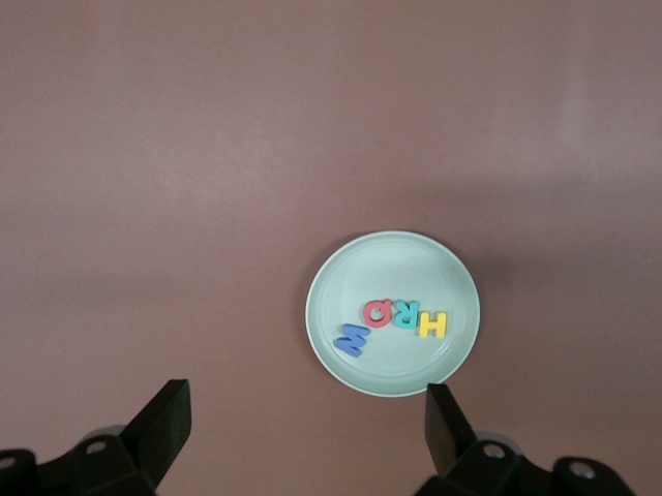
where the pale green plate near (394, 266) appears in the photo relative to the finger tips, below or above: above
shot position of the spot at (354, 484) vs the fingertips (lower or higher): lower
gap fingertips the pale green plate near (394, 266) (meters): 0.325
